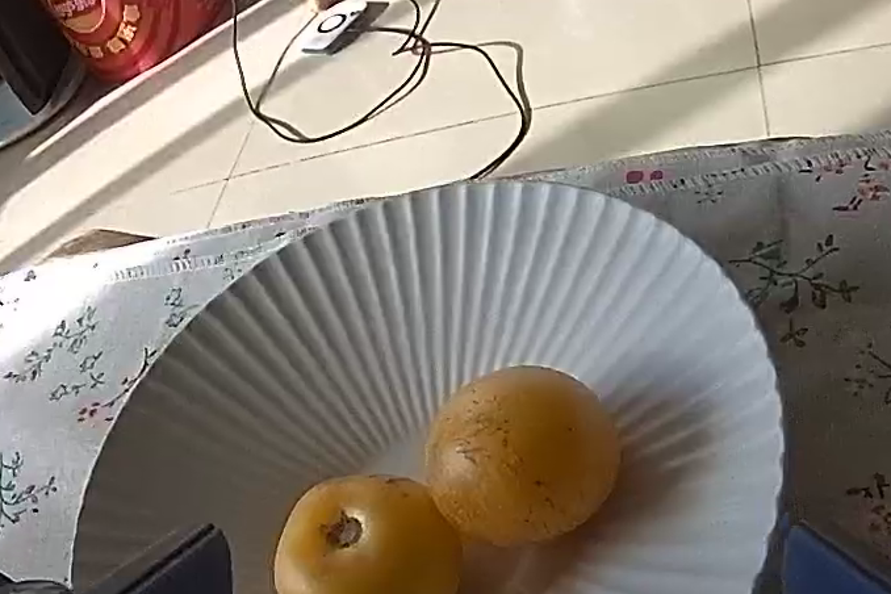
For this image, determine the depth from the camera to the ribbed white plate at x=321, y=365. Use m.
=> I'd say 0.312 m.
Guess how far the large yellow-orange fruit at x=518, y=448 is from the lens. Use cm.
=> Close to 22.9 cm.
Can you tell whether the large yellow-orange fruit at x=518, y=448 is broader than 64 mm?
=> no
